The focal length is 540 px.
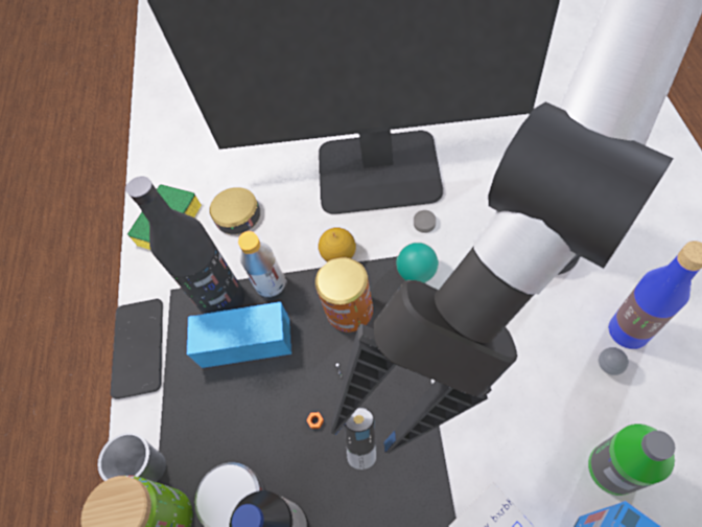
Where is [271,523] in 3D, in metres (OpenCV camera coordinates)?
(-0.086, 0.281, 0.587)

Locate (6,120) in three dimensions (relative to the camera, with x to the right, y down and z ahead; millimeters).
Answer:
(-1447, -600, 2337)

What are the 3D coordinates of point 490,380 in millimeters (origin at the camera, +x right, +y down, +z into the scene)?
(104, 87, 398)

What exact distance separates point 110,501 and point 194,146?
2.204 feet

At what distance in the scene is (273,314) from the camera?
31.59 inches

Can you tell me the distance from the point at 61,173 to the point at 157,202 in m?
1.773

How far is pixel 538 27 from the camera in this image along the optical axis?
0.734 m

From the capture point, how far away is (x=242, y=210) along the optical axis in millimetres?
938

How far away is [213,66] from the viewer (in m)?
0.765

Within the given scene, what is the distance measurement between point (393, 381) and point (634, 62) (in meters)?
0.571

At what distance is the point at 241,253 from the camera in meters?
0.789

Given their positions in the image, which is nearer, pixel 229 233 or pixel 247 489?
pixel 247 489

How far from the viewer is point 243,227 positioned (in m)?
0.941

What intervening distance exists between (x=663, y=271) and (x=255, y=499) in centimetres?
55.1

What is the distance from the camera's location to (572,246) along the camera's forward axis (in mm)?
326

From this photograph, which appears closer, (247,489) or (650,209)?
(247,489)

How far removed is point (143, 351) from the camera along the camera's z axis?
0.857 meters

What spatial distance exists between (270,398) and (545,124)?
23.95 inches

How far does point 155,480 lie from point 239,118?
21.33 inches

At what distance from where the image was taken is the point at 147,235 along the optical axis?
3.051ft
